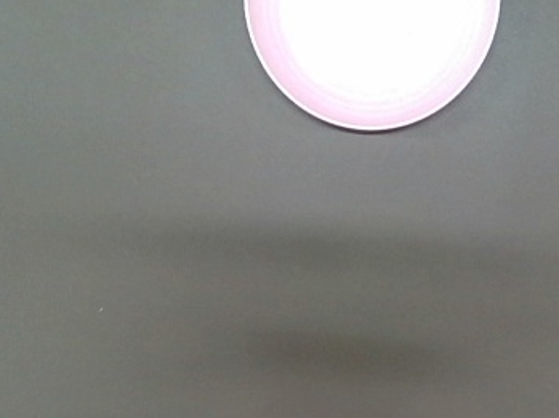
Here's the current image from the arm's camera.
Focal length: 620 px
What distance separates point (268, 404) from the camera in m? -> around 0.562 m
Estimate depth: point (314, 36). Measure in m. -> around 0.518 m
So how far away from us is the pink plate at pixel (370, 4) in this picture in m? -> around 0.510 m
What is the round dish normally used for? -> Serving or holding food
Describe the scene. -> A round, pale pink plate with a bright white, washed-out center sits at the top of the view, partly cut off by the edge. The rest is a plain gray surface with faint, blurry dark shadows across it.
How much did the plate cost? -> I can't tell the plate's price from this photo.
